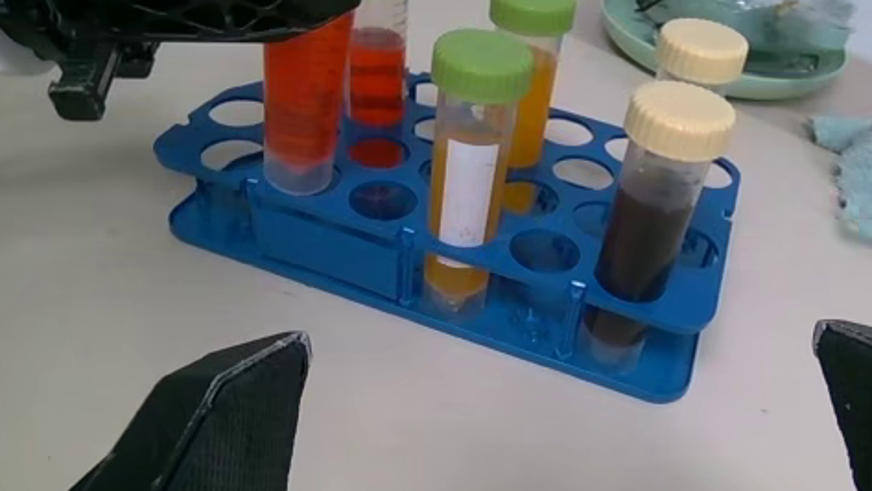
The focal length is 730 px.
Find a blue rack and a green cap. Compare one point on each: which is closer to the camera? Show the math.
Blue rack: at (354, 239), depth ≈ 29.4 cm
Green cap: at (478, 67), depth ≈ 23.2 cm
Comparison: 23.2 < 29.4
Closer to the camera: green cap
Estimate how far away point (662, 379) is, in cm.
30.0
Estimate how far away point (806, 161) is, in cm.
46.7
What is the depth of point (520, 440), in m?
0.277
